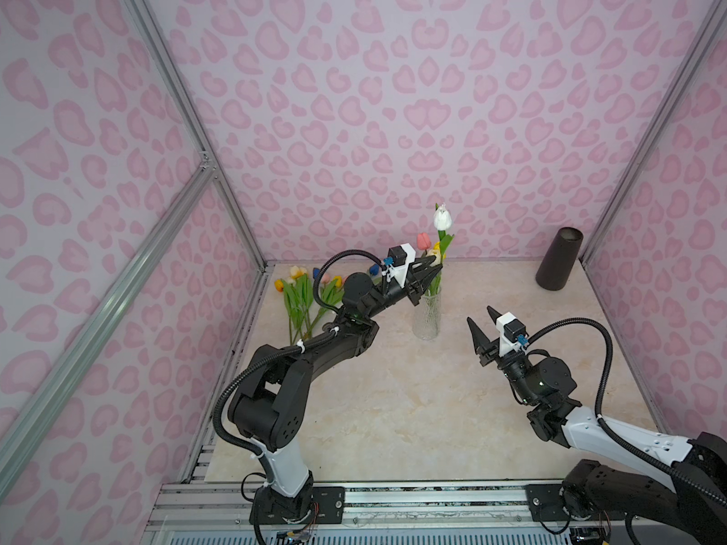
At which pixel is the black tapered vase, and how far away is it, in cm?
(562, 250), 103.4 cm
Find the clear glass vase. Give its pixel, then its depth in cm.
(426, 322), 101.2 cm
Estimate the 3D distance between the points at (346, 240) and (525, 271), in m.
0.64
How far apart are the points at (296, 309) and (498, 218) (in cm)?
71.9
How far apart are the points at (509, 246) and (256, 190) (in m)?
0.87
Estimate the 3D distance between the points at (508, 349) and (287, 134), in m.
0.78
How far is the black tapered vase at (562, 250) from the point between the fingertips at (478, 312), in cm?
46.6
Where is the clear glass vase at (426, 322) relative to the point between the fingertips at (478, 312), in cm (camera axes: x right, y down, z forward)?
-9.5, 4.8, 27.2
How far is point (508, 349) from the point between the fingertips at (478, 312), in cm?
10.5
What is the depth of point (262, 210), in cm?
108.8
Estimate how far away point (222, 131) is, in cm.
90.0
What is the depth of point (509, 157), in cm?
97.6
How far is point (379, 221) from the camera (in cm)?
113.9
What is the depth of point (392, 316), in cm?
107.6
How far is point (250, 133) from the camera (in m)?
0.91
